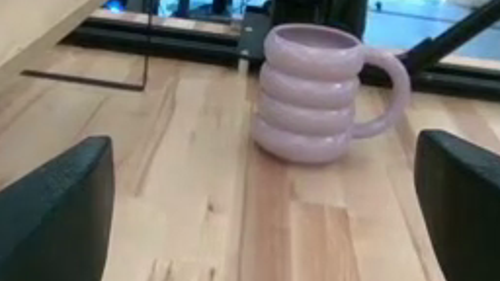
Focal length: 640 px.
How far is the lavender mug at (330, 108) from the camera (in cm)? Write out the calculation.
Actual size ≈ 11.9 cm
Edge pixels: (322, 162), (343, 31)
Apparent size = √((343 - 322)² + (162 - 31)²) = 133 px
Distance = focal length · actual size / apparent size = 640 · 11.9 / 133 = 57.3 cm
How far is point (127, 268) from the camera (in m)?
0.391
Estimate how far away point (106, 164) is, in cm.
10.0
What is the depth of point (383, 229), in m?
0.465
